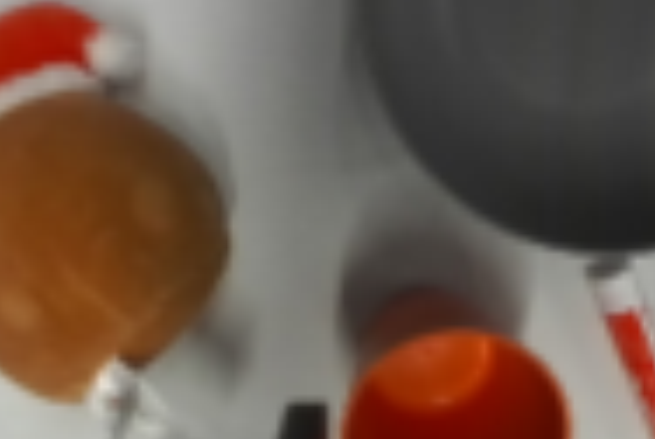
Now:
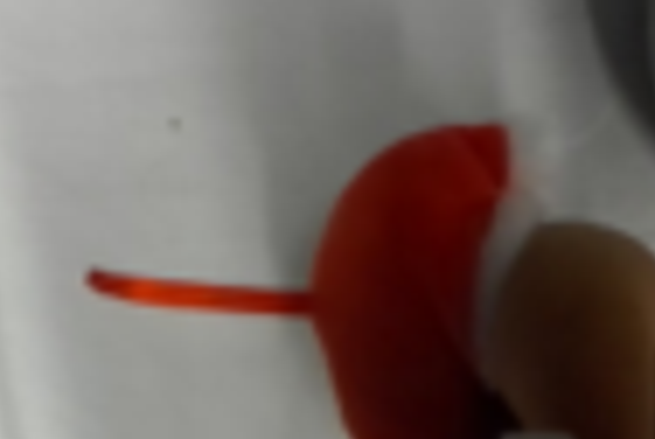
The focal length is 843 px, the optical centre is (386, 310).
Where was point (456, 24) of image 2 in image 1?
out of view
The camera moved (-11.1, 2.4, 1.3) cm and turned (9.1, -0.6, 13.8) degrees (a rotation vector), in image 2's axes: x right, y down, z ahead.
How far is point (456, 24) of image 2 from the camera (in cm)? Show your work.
Same point in image 1: out of view, so can't triangulate
Depth ≈ 30.6 cm
